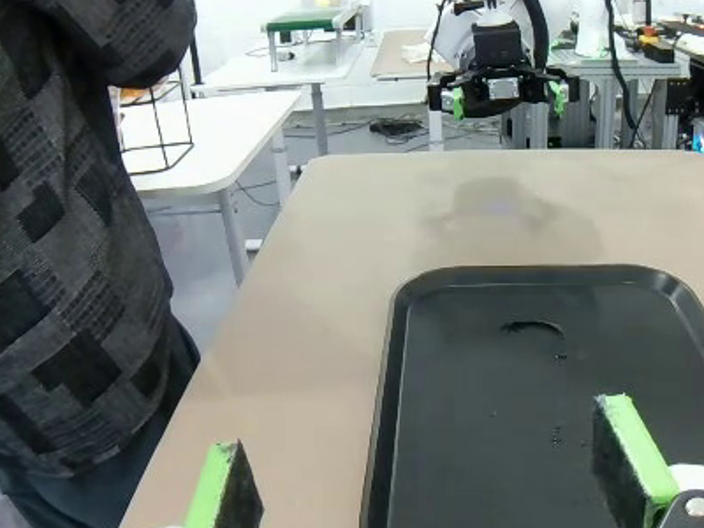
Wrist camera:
(1) What depth does the camera see the spot at pixel x=273, y=131 at in centimeters? No need to be exact. Digits only.
Solution: 111
(2) What depth does the camera see the spot at pixel x=25, y=148 at in centimeters? No need to be exact. Digits only.
Solution: 40
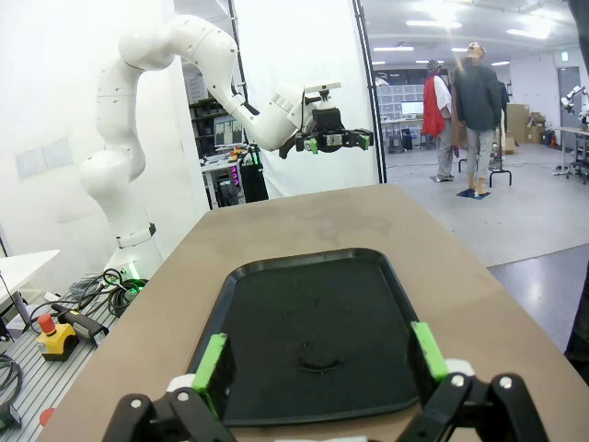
(3) What depth does the camera see the spot at pixel x=393, y=149 at in centimeters? No need to be exact. Digits only.
Solution: 610
(4) What depth does the camera see the spot at pixel x=456, y=87 at in centimeters? No need to be exact. Digits only.
Solution: 322
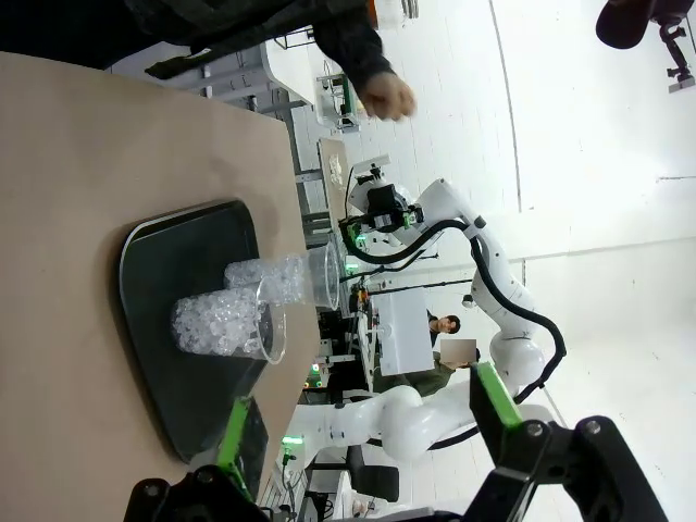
(5) What depth does the camera see the spot at pixel x=554, y=64 at in centimeters? No need to be exact. Digits only.
Solution: 302
(6) What depth does the camera see the spot at pixel x=163, y=103 at in centimeters? No need to be exact. Digits only.
Solution: 39
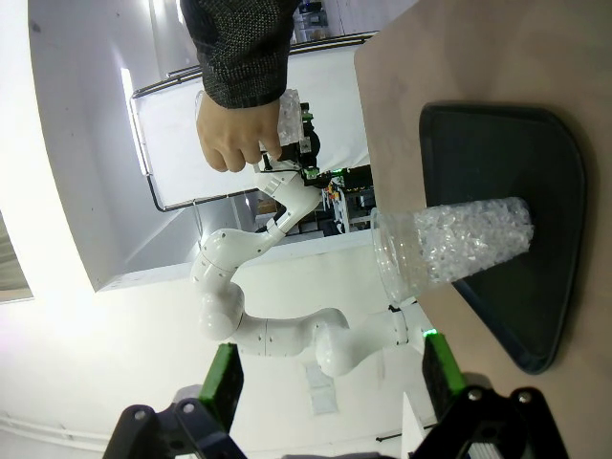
(7) What depth does the camera see the spot at pixel x=121, y=54 at in centimeters? No need to be exact. Digits only.
Solution: 278
(8) What depth does the camera see the spot at pixel x=108, y=20 at in centimeters? No need to be exact. Digits only.
Solution: 249
